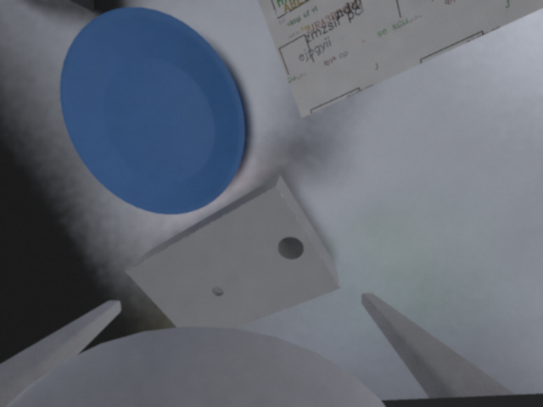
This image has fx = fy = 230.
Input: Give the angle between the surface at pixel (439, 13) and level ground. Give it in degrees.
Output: 0 deg.
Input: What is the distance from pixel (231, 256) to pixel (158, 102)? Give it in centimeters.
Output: 12.3 centimeters.
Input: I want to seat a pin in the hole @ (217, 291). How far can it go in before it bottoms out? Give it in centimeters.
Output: 0.4 centimeters.
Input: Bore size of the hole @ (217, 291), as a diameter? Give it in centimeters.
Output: 1.0 centimeters.
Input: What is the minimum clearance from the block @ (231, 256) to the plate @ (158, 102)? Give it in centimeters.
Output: 1.0 centimeters.
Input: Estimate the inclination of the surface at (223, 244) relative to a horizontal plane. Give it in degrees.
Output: 0 deg.
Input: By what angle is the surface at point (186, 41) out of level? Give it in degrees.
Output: 24 deg.
